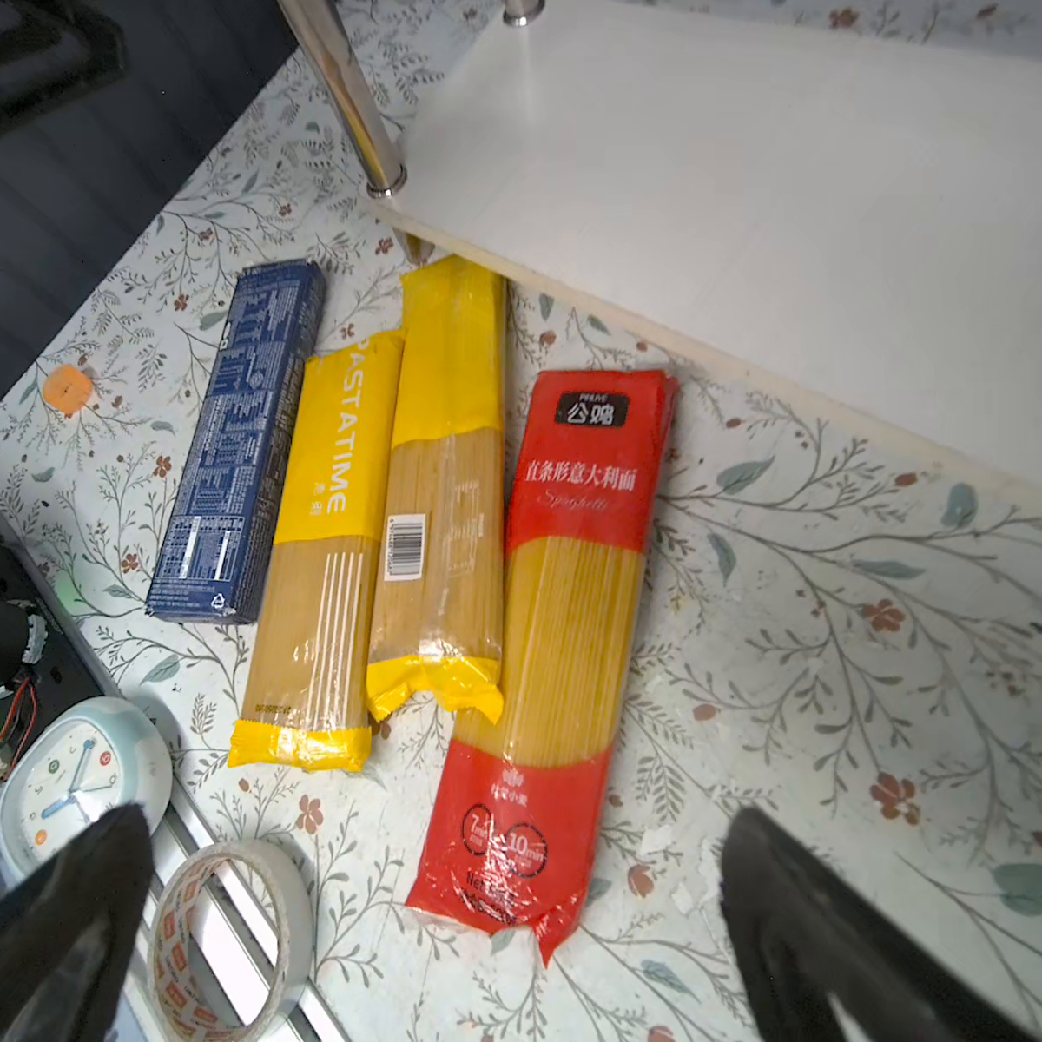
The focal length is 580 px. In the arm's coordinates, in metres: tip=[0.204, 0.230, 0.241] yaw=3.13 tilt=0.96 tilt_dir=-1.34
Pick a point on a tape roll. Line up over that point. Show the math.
Tape roll: pixel (179, 996)
Spot straight below the gripper: (574, 817)
Offset right in the image ≈ -0.222 m
Offset up in the image ≈ -0.081 m
Image right, in the arm's axes = (cos(yaw), sin(yaw)) = (cos(3.13), sin(3.13)) = (-1.000, 0.012)
Image up, in the arm's axes = (-sin(yaw), cos(yaw)) = (-0.012, -1.000)
Move = offset right × image right + offset up × image up = -0.222 × (-1.000, 0.012) + (-0.081) × (-0.012, -1.000) = (0.223, 0.078) m
Target = tip + move = (0.204, 0.230) + (0.223, 0.078) = (0.427, 0.308) m
Distance to move = √(0.223² + 0.078²) = 0.236 m
Lined up before the move (within 0.02 m)? 0.236 ≥ 0.02, so no
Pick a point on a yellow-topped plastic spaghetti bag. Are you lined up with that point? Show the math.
Yellow-topped plastic spaghetti bag: pixel (300, 725)
Spot straight below the gripper: (574, 817)
Offset right in the image ≈ -0.148 m
Offset up in the image ≈ 0.045 m
Image right, in the arm's axes = (cos(yaw), sin(yaw)) = (cos(3.13), sin(3.13)) = (-1.000, 0.012)
Image up, in the arm's axes = (-sin(yaw), cos(yaw)) = (-0.012, -1.000)
Move = offset right × image right + offset up × image up = -0.148 × (-1.000, 0.012) + 0.045 × (-0.012, -1.000) = (0.147, -0.047) m
Target = tip + move = (0.204, 0.230) + (0.147, -0.047) = (0.351, 0.183) m
Distance to move = √(0.147² + (-0.047)²) = 0.154 m
Lined up (within 0.02 m)? 0.154 ≥ 0.02, so no
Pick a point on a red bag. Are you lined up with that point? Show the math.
Red bag: pixel (526, 772)
Spot straight below the gripper: (574, 817)
Offset right in the image ≈ -0.020 m
Offset up in the image ≈ 0.019 m
Image right, in the arm's axes = (cos(yaw), sin(yaw)) = (cos(3.13), sin(3.13)) = (-1.000, 0.012)
Image up, in the arm's axes = (-sin(yaw), cos(yaw)) = (-0.012, -1.000)
Move = offset right × image right + offset up × image up = -0.020 × (-1.000, 0.012) + 0.019 × (-0.012, -1.000) = (0.020, -0.019) m
Target = tip + move = (0.204, 0.230) + (0.020, -0.019) = (0.224, 0.211) m
Distance to move = √(0.020² + (-0.019)²) = 0.028 m
Lined up (within 0.02 m)? 0.028 ≥ 0.02, so no
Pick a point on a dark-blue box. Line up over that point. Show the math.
Dark-blue box: pixel (219, 537)
Spot straight below the gripper: (574, 817)
Offset right in the image ≈ -0.215 m
Offset up in the image ≈ 0.160 m
Image right, in the arm's axes = (cos(yaw), sin(yaw)) = (cos(3.13), sin(3.13)) = (-1.000, 0.012)
Image up, in the arm's axes = (-sin(yaw), cos(yaw)) = (-0.012, -1.000)
Move = offset right × image right + offset up × image up = -0.215 × (-1.000, 0.012) + 0.160 × (-0.012, -1.000) = (0.213, -0.163) m
Target = tip + move = (0.204, 0.230) + (0.213, -0.163) = (0.417, 0.067) m
Distance to move = √(0.213² + (-0.163)²) = 0.268 m
Lined up before the move (within 0.02 m)? 0.268 ≥ 0.02, so no
